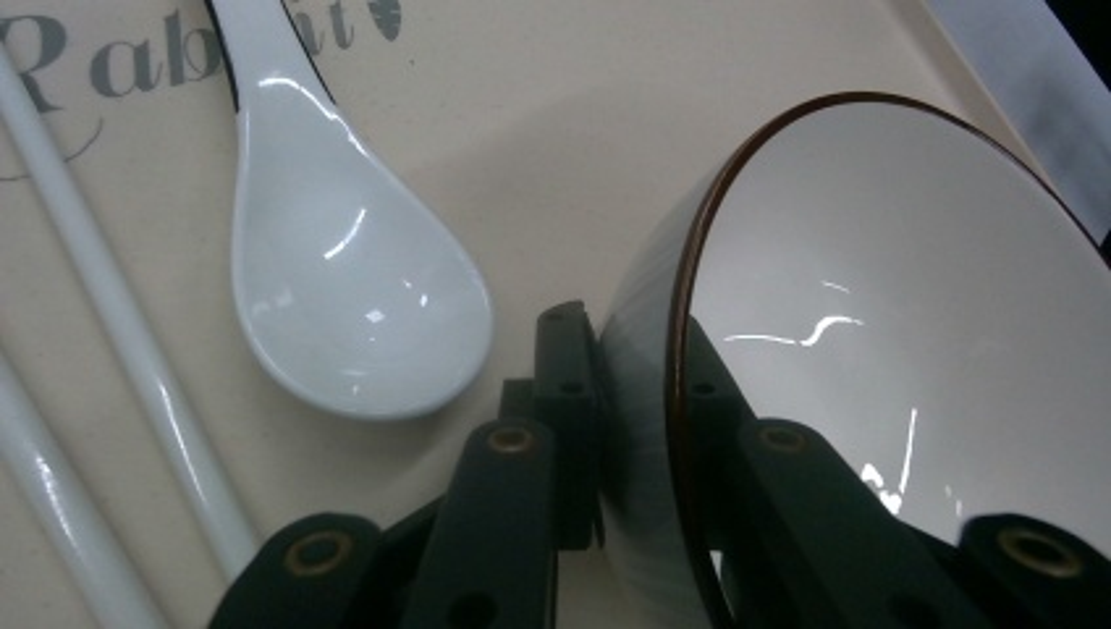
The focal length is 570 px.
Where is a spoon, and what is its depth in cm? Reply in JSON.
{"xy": [344, 281], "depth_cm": 10.4}
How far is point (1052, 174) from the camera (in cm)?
30.0
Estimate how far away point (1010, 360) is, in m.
0.157
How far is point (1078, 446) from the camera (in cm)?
14.3
